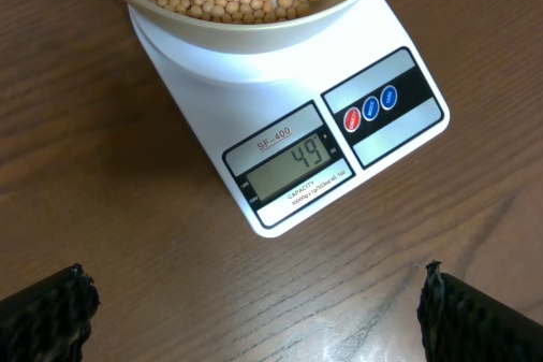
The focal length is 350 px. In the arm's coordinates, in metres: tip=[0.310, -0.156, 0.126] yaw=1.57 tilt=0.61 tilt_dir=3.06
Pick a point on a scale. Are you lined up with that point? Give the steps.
Scale: pixel (308, 113)
Where the gripper would land, going straight down: (247, 251)
Gap right in the picture ≈ 0.036 m
Gap up in the picture ≈ 0.086 m
Picture right, in the arm's axes = (cos(yaw), sin(yaw)) = (cos(1.57), sin(1.57)) = (0.001, 1.000)
Picture up, in the arm's axes = (-sin(yaw), cos(yaw)) = (-1.000, 0.001)
Move = gap right × picture right + gap up × picture up = 0.036 × (0.001, 1.000) + 0.086 × (-1.000, 0.001) = (-0.086, 0.036) m
Target = tip + move = (0.310, -0.156) + (-0.086, 0.036) = (0.224, -0.120) m
Distance to move = √((-0.086)² + 0.036²) = 0.093 m
Lined up (within 0.02 m)? 0.093 ≥ 0.02, so no
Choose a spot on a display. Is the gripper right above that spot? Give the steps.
Display: pixel (302, 158)
Where the gripper would land, going straight down: (247, 251)
Gap right in the picture ≈ 0.033 m
Gap up in the picture ≈ 0.059 m
Picture right, in the arm's axes = (cos(yaw), sin(yaw)) = (cos(1.57), sin(1.57)) = (0.001, 1.000)
Picture up, in the arm's axes = (-sin(yaw), cos(yaw)) = (-1.000, 0.001)
Move = gap right × picture right + gap up × picture up = 0.033 × (0.001, 1.000) + 0.059 × (-1.000, 0.001) = (-0.059, 0.033) m
Target = tip + move = (0.310, -0.156) + (-0.059, 0.033) = (0.251, -0.123) m
Distance to move = √((-0.059)² + 0.033²) = 0.068 m
Lined up (within 0.02 m)? 0.068 ≥ 0.02, so no
